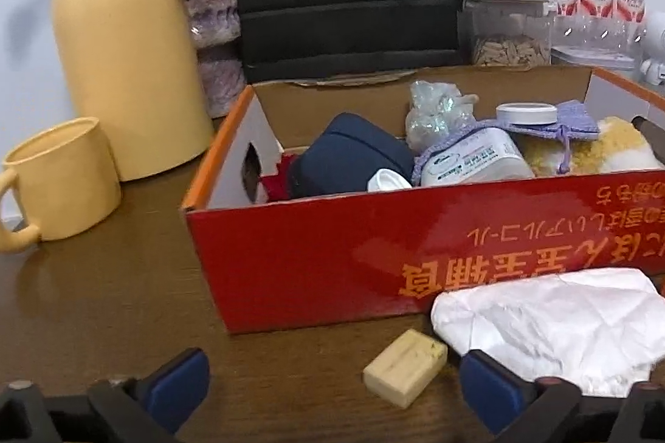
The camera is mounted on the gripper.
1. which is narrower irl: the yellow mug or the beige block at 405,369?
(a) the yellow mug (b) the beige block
b
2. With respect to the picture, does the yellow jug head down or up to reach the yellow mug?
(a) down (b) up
a
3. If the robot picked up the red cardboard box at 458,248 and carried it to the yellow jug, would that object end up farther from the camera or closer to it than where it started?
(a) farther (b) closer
a
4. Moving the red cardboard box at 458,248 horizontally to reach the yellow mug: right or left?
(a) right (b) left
b
